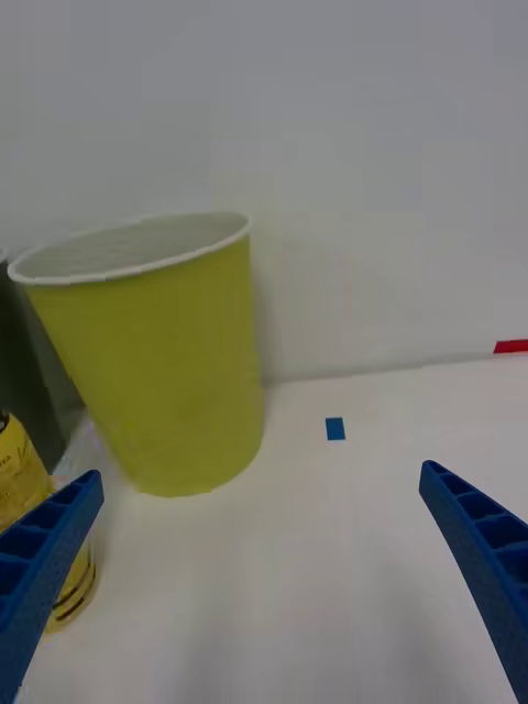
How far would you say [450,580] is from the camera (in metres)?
0.304

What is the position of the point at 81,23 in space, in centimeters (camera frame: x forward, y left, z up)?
(37.5, 15.8, 28.9)

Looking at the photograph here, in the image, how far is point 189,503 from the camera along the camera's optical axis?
0.401 metres

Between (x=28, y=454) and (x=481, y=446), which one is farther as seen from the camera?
(x=481, y=446)

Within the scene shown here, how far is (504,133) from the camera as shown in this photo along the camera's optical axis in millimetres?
419

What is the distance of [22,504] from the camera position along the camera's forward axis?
0.870 ft

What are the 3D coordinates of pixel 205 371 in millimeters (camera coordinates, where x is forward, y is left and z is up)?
(351, 46, -15)

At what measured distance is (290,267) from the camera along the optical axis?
48.8 centimetres

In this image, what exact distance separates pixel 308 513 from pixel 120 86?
16.67 inches

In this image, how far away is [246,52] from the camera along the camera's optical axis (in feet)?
1.258

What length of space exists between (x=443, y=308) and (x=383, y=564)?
314mm

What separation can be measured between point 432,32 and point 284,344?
0.341m

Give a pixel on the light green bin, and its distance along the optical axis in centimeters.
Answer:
[165, 351], 32.5 centimeters

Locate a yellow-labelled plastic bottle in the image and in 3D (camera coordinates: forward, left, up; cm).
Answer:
[18,475], at (26.1, 14.9, -7.5)

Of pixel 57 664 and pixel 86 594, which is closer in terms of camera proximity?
pixel 57 664

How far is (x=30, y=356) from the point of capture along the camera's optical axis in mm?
431

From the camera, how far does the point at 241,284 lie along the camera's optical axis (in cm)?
35.0

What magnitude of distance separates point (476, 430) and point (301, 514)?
0.660 feet

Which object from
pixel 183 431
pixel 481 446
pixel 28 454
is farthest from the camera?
pixel 481 446
